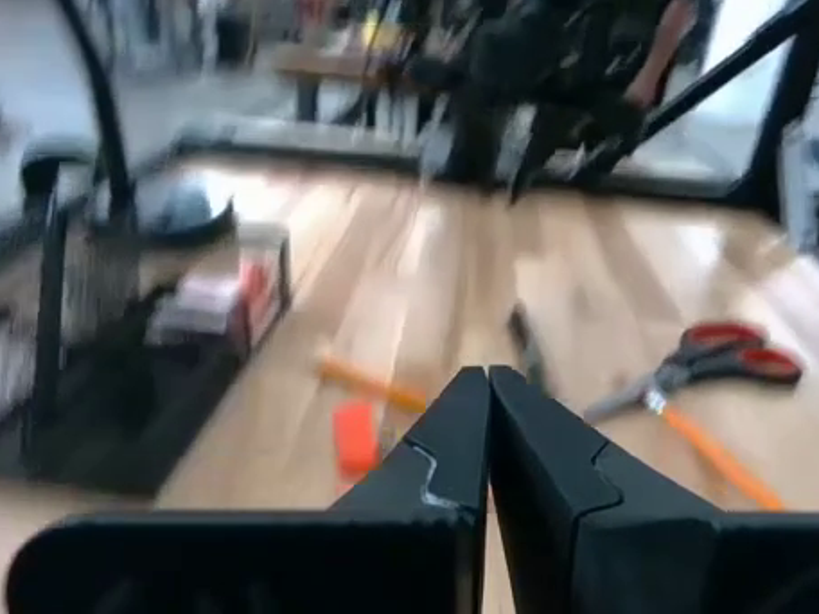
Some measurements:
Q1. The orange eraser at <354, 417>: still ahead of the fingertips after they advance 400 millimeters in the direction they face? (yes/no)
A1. no

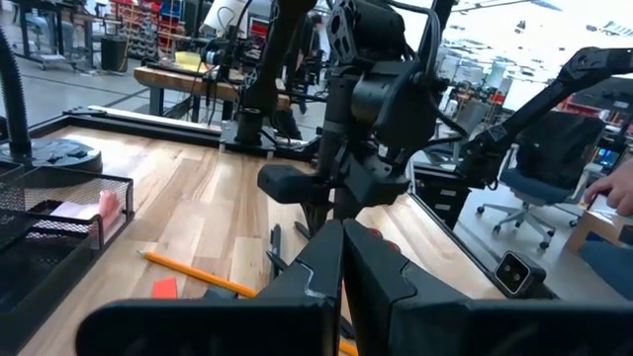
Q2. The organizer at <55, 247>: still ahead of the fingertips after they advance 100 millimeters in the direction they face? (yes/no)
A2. yes

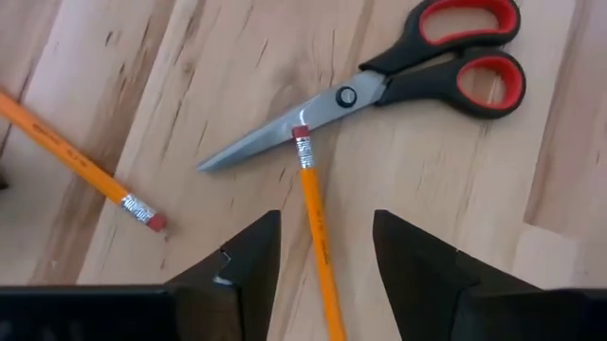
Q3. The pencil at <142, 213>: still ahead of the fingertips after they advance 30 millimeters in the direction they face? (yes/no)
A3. no

